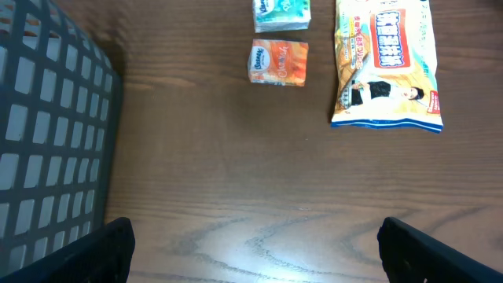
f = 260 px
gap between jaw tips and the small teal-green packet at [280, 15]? Roughly 312 mm.
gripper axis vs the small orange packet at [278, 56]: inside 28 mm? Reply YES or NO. NO.
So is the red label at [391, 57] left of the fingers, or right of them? Right, as far as I can tell.
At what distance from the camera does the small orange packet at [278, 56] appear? Estimated at 328 mm.
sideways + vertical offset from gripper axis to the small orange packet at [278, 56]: You'd move 32 mm right and 27 mm up.
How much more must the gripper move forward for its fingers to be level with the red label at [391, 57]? About 254 mm.
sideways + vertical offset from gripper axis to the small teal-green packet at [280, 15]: Move 35 mm right and 75 mm up.
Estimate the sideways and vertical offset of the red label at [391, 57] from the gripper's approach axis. Shift 170 mm right and 28 mm up.
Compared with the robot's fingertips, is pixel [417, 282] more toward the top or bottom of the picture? Pixel [417, 282] is nearer the bottom of the picture than the robot's fingertips.
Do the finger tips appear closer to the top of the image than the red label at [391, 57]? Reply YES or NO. NO.
